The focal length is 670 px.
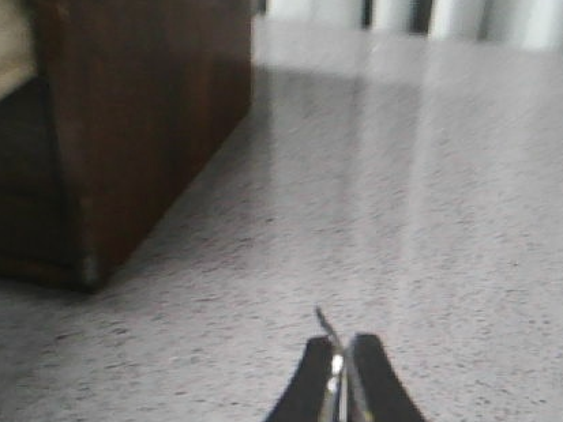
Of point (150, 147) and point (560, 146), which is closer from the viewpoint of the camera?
point (150, 147)

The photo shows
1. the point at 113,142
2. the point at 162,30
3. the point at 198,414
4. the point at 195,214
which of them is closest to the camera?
the point at 198,414

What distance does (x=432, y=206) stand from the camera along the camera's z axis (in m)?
0.426

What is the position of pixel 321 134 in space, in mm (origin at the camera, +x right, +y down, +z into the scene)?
(31, -60, 516)

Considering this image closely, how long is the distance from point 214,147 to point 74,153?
0.179 meters

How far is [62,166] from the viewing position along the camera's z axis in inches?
12.22

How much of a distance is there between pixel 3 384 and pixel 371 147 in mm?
298

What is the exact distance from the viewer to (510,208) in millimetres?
423

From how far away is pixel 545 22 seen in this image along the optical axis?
696mm

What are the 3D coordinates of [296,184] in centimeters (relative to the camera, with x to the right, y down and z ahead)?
(1.0, -1.8, 44.7)

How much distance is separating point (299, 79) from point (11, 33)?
0.367 metres

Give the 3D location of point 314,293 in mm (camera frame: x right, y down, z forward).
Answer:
(17, 43, 349)

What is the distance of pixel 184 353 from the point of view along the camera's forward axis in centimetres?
31.2

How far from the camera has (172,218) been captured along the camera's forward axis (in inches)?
16.03

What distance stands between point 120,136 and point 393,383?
0.875 ft

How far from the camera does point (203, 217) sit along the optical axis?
1.345 ft

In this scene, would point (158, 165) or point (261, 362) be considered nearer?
point (261, 362)

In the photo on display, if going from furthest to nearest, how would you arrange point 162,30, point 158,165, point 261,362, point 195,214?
point 195,214, point 158,165, point 162,30, point 261,362

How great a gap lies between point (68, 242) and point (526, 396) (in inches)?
8.80

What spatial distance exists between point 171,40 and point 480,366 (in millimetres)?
235

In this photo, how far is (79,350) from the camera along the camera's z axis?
314 mm

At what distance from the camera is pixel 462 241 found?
0.390m

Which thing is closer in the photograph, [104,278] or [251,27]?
[104,278]
